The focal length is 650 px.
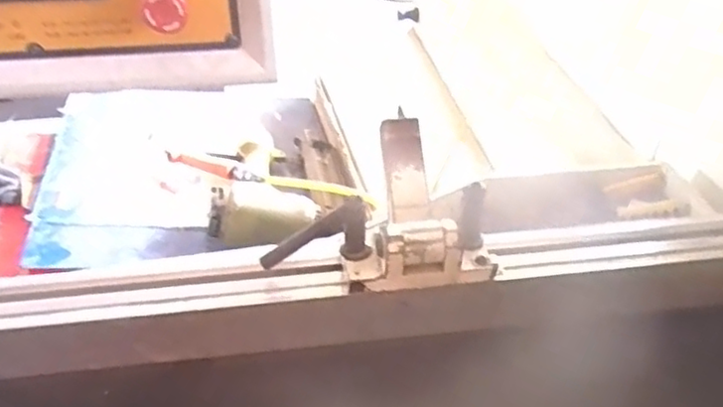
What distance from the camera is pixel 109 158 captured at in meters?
1.022

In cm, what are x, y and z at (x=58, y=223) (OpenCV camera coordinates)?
(-39.9, 2.7, 85.9)

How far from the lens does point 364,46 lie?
160.1 cm

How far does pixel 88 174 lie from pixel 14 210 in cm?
11.4

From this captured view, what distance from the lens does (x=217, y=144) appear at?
3.640 ft

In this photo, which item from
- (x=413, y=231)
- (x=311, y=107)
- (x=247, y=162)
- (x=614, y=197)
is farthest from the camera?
(x=311, y=107)

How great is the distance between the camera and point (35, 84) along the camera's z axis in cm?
57.5

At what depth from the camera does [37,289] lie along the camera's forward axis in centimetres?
63.3

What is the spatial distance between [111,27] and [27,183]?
48.9 centimetres

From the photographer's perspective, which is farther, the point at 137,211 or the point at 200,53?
the point at 137,211

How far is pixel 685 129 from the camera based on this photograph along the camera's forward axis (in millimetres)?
981

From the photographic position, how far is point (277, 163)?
1.043 meters

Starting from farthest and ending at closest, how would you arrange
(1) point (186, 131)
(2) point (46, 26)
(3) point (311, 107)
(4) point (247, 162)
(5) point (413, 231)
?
(3) point (311, 107) > (1) point (186, 131) > (4) point (247, 162) > (5) point (413, 231) > (2) point (46, 26)

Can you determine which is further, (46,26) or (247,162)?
(247,162)

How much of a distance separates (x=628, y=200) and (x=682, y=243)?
176 mm

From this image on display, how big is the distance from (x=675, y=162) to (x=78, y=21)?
83.3 centimetres

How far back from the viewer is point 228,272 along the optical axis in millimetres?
670

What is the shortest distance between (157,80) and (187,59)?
0.036m

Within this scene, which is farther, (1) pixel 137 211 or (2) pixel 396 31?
(2) pixel 396 31

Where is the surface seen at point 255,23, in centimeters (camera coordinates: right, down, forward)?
(-9.0, -15.4, 55.6)

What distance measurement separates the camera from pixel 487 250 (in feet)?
2.199

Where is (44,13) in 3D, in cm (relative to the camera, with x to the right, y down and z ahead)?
(-26.3, -15.8, 54.2)

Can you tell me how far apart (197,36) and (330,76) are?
2.794ft
